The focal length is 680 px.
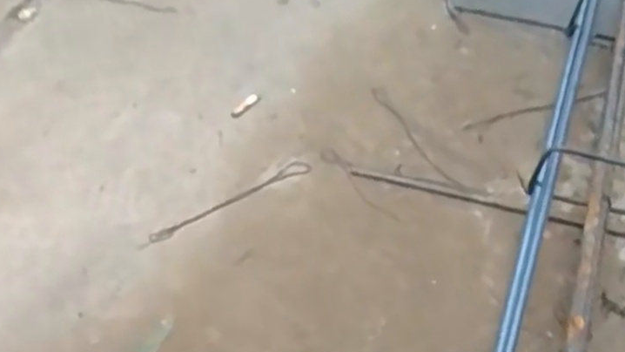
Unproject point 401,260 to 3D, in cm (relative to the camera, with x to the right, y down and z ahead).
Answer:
(9.2, 8.8, 70.0)

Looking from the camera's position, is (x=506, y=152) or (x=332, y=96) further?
(x=332, y=96)

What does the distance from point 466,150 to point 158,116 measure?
383mm

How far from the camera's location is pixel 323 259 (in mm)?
718

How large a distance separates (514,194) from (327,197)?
0.21m

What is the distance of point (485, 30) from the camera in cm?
94.8

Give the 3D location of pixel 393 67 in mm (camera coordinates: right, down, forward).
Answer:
(107, -143, 914)

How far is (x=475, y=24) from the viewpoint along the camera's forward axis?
37.66 inches

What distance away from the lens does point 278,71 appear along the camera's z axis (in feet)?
2.99

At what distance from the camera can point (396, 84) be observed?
0.89 meters

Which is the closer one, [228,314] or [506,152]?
[228,314]

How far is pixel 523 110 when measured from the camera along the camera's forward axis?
2.735ft

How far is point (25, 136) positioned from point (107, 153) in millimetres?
104

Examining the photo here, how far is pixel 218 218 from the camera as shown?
76.4cm

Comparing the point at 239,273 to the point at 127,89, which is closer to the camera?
the point at 239,273

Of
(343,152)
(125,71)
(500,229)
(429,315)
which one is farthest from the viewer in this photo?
(125,71)

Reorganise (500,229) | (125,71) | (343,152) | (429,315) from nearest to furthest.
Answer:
(429,315) < (500,229) < (343,152) < (125,71)

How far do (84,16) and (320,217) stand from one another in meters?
0.50

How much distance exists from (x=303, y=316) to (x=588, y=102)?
1.468ft

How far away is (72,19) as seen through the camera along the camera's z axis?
1008mm

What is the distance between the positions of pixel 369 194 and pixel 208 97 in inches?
10.30

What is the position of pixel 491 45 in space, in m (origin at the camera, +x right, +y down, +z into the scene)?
(0.240, -0.174, 0.925)

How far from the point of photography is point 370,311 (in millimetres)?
669
